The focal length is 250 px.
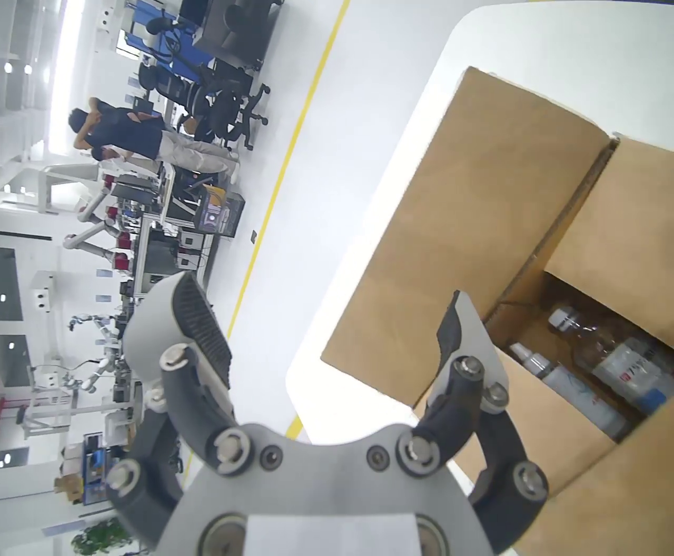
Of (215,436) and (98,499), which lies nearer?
(215,436)

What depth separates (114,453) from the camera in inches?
164.97

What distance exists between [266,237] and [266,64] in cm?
193.9

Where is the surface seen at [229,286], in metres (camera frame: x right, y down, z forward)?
(-1.121, 0.076, 2.862)

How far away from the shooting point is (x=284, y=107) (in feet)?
7.085

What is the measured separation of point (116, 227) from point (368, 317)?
4.266 m

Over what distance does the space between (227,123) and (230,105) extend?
17.7 centimetres

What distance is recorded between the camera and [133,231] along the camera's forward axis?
125.65 inches

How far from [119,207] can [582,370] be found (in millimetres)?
3861

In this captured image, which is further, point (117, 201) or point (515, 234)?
point (117, 201)

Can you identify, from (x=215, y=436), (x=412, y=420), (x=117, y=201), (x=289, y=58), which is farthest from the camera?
(x=117, y=201)

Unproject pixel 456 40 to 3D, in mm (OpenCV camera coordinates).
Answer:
(231, -429, 418)

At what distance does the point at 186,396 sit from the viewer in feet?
0.227

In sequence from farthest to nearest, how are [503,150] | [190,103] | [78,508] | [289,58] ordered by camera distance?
1. [78,508]
2. [190,103]
3. [289,58]
4. [503,150]

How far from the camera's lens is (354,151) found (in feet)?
4.891

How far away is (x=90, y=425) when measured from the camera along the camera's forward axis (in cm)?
431.1

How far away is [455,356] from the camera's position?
3.39 inches

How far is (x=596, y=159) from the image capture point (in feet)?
0.572

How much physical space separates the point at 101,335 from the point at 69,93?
418.1 cm

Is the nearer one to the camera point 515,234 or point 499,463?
point 499,463

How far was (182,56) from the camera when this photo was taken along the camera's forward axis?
211.2cm

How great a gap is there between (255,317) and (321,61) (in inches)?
83.67

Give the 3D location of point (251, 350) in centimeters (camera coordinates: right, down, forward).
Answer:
(-71.4, 66.5, 233.4)
